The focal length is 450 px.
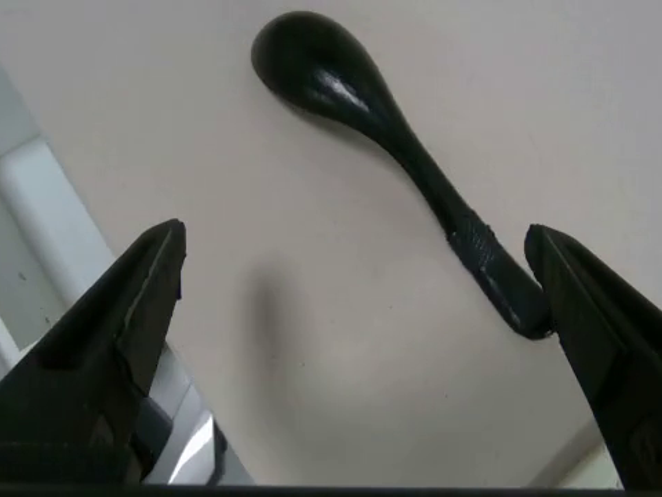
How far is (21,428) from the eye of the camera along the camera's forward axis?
0.064 metres

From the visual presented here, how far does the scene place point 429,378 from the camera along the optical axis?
0.157 meters

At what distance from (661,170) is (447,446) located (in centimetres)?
14.0

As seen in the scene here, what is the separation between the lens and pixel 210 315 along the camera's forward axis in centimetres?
15.4

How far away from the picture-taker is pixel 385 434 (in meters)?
0.152

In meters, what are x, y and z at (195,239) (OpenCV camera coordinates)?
(-0.048, -0.003, 0.158)

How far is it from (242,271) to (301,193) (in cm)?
3.5

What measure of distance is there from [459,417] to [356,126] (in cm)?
10.8

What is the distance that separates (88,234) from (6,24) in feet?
1.472

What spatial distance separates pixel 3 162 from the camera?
22.83 inches

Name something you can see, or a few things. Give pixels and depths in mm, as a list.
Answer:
- spoon (396,152): 161 mm

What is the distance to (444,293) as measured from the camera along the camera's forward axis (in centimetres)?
16.3

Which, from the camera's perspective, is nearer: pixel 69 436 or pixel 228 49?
pixel 69 436

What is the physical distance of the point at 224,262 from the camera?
0.158 metres

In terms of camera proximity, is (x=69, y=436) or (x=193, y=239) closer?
(x=69, y=436)

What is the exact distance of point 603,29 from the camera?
19.2cm

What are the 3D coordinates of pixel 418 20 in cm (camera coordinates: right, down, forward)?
(3.6, -9.4, 18.4)
